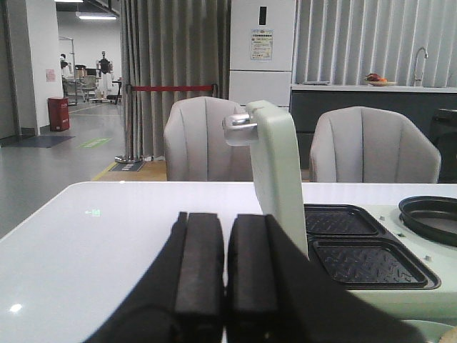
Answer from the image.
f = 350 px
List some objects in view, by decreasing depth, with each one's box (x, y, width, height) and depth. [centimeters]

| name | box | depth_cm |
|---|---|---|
| beige armchair | [164, 96, 89, 85] | 174.3 |
| beige armchair | [310, 106, 131, 77] | 141.5 |
| black frying pan | [398, 196, 59, 51] | 57.6 |
| kitchen counter | [0, 182, 457, 161] | 51.9 |

